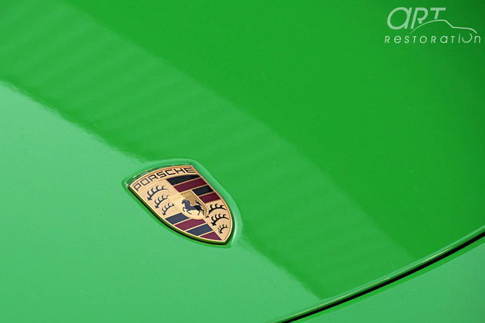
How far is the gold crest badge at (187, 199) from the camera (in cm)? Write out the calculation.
Endpoints: (153, 169), (225, 244)
Real size ≈ 6.1 cm
Size in pixels = √((225 − 153)² + (244 − 169)²) = 104 px
Focal length ≈ 4730 px
Distance = focal length × real size / size in pixels = 4730 × 6.1 / 104 = 277.4 cm
